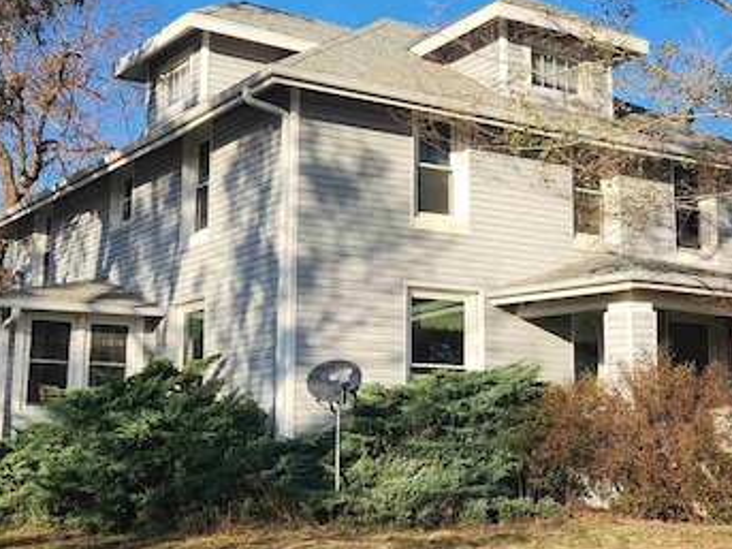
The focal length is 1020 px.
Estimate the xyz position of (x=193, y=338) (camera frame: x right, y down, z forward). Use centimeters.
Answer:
(-255, 94, 1532)

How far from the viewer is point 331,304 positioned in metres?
12.9

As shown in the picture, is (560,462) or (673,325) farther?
(673,325)

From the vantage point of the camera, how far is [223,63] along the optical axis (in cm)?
1607

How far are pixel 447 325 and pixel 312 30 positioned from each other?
6124 mm

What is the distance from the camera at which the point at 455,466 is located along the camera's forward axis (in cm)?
1116

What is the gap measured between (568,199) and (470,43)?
2.86 meters

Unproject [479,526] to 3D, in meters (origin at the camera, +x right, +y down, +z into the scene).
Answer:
(1.20, 2.66, 10.88)

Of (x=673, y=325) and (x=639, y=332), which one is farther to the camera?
(x=673, y=325)

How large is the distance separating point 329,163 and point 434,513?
4727 millimetres

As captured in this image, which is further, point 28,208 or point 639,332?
point 28,208

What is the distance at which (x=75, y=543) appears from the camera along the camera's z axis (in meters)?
10.4

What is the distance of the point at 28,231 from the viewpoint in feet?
74.3

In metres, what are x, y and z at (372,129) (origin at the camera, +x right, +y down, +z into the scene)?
(0.09, -1.94, 13.62)

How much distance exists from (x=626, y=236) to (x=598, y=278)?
2857mm

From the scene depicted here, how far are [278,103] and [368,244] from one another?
7.06 ft

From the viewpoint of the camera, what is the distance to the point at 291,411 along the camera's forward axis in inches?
493

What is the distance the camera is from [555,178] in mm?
15110

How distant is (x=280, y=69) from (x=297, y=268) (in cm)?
244

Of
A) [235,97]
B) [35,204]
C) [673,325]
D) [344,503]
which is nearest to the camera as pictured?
[344,503]

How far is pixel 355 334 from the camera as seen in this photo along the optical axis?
514 inches

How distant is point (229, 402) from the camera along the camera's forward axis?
12.1m

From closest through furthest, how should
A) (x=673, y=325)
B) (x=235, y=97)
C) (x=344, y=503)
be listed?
(x=344, y=503)
(x=235, y=97)
(x=673, y=325)
